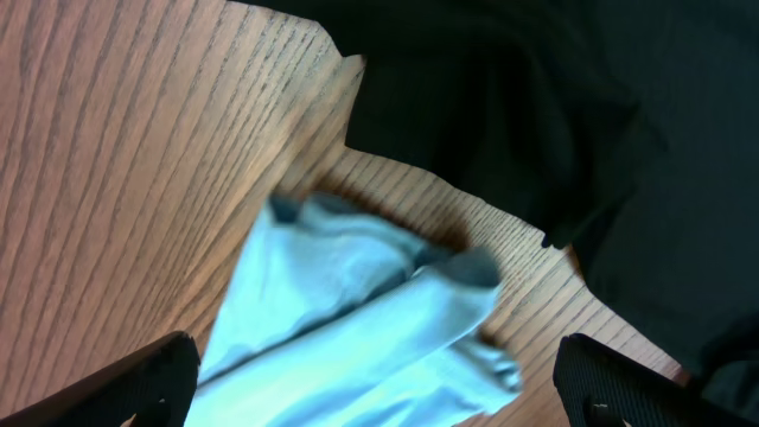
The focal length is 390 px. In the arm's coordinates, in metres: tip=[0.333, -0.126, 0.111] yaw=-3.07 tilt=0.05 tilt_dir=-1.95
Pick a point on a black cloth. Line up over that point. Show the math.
Black cloth: at (573, 104)
Spot straight below the gripper: (372, 195)
Error right in the image ~ 0.083 m
Error up in the image ~ 0.050 m
Image right, in the arm's axes = (cos(yaw), sin(yaw)) = (cos(-3.07), sin(-3.07)) = (-0.997, -0.072)
Image up, in the arm's axes = (-sin(yaw), cos(yaw)) = (0.072, -0.997)
Move = error right * image right + error up * image up = 0.083 * (-0.997, -0.072) + 0.050 * (0.072, -0.997) = (-0.079, -0.056) m
Target = tip + move = (0.333, -0.126) + (-0.079, -0.056) = (0.254, -0.182) m
Length of the move = sqrt((-0.079)**2 + (-0.056)**2) = 0.097 m
Lined up before moving (within 0.02 m)? 0.097 >= 0.02, so no
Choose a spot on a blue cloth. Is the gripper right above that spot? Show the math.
Blue cloth: at (346, 348)
Spot straight below the gripper: (372, 195)
Error right in the image ~ -0.015 m
Error up in the image ~ -0.084 m
Image right, in the arm's axes = (cos(yaw), sin(yaw)) = (cos(-3.07), sin(-3.07)) = (-0.997, -0.072)
Image up, in the arm's axes = (-sin(yaw), cos(yaw)) = (0.072, -0.997)
Move = error right * image right + error up * image up = -0.015 * (-0.997, -0.072) + (-0.084) * (0.072, -0.997) = (0.009, 0.085) m
Target = tip + move = (0.333, -0.126) + (0.009, 0.085) = (0.342, -0.041) m
Length of the move = sqrt(0.009**2 + 0.085**2) = 0.085 m
Lined up (within 0.02 m)? 0.085 >= 0.02, so no
